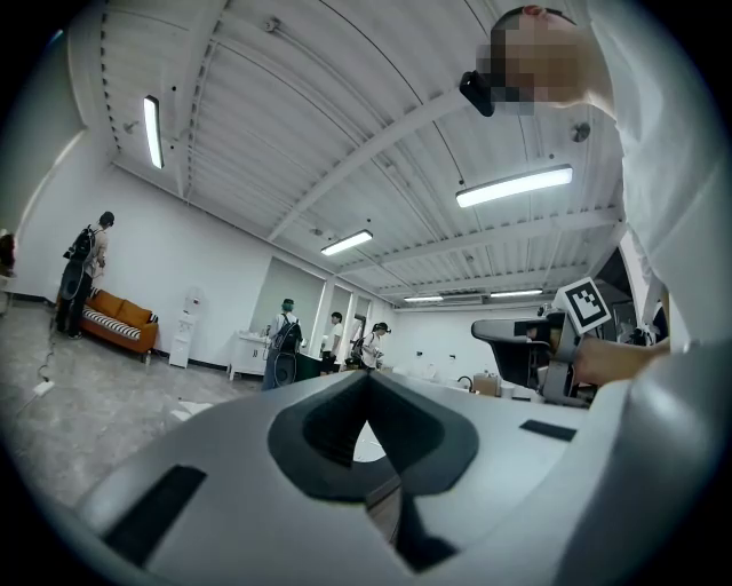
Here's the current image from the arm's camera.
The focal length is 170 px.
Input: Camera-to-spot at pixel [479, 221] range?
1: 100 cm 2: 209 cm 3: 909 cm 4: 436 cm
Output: 2
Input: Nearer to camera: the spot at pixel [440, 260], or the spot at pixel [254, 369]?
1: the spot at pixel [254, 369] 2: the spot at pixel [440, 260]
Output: 1
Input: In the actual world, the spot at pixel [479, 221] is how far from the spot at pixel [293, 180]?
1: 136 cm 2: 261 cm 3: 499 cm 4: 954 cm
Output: 2
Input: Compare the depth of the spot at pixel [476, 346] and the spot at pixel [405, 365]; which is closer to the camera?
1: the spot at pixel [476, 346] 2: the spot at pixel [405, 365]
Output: 1
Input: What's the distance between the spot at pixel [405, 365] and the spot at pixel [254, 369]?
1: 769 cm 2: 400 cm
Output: 2
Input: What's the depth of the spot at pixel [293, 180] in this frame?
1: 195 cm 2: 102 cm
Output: 1
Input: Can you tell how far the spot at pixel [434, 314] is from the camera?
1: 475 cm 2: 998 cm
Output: 1
